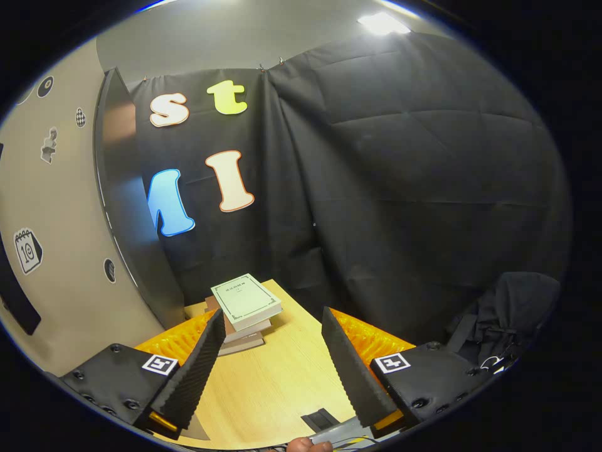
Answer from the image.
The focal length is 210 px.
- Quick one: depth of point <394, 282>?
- ~0.75 metres.
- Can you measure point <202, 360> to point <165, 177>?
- ~0.80 metres.
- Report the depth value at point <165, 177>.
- ~0.64 metres.
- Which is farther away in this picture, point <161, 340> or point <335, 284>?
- Point <335, 284>.
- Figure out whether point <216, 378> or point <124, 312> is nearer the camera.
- Point <124, 312>.
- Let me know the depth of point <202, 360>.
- ~0.08 metres.
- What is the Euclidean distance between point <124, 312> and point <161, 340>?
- ~0.25 metres.
